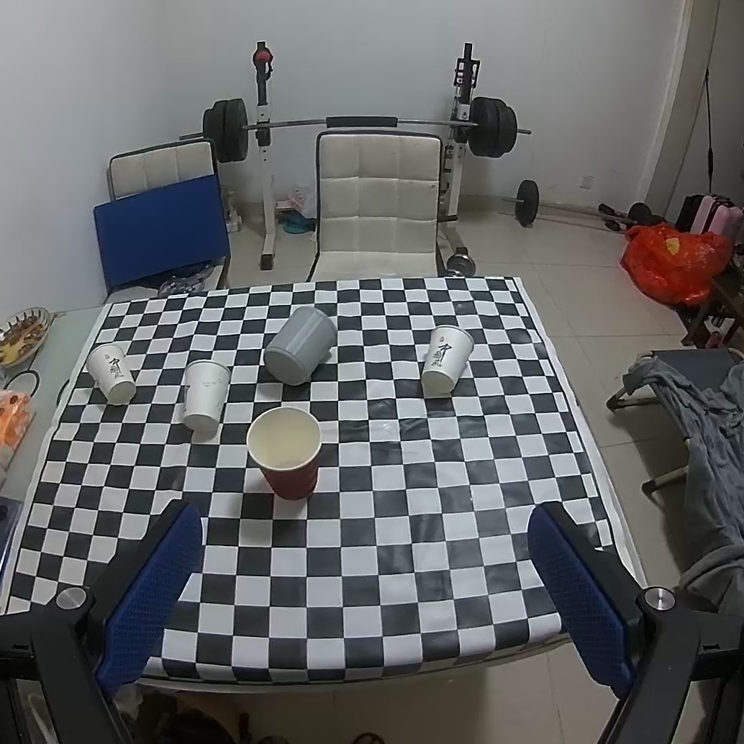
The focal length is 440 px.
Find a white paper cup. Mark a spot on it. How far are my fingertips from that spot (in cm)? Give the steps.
Where the fingertips would meet: pixel (369, 505), depth ≈ 12.9 cm
White paper cup: pixel (448, 351), depth ≈ 68.9 cm
Ahead = object depth − fingertip depth = 68.9 − 12.9 = 56.0 cm
Right of the fingertips ≈ 12.9 cm
Down from the fingertips ≈ -8.6 cm
Distance = √(ahead² + right² + down²) = √(56.0² + 12.9² + (-8.6)²) = 58.1 cm
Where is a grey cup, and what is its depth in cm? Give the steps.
Location: (293, 354)
Opposite edges: (274, 377), (325, 315)
Size in the image = √((325 − 274)² + (377 − 315)²) = 80 px
True size ≈ 12.9 cm
Distance = focal length × true size ÷ size in the image = 440 × 12.9 ÷ 80 = 71.0 cm
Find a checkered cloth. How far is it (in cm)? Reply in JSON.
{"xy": [401, 568], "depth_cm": 52.4}
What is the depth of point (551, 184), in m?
2.601
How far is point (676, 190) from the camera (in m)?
2.536
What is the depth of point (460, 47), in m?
1.880
